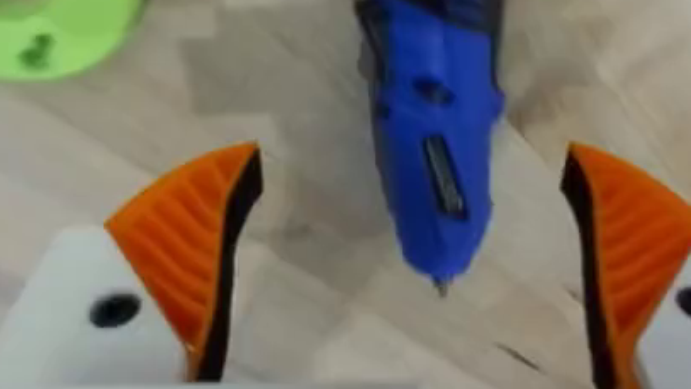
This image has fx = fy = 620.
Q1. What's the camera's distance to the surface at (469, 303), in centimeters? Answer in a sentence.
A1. The surface at (469, 303) lies at roughly 38.5 cm from the camera.

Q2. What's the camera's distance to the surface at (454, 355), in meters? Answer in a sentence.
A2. Measured from the camera, the surface at (454, 355) is 0.418 m away.

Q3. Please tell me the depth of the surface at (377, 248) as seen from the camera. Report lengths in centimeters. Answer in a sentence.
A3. The camera sees the surface at (377, 248) at a depth of 34.3 cm.

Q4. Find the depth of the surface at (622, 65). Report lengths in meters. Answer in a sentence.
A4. Seen from the camera, the surface at (622, 65) lies at a depth of 0.279 m.

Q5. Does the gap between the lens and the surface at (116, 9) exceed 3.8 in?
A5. Yep.

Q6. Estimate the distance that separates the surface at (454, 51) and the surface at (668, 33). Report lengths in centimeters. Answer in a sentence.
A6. A straight line from the surface at (454, 51) to the surface at (668, 33) would be 12.0 cm long.

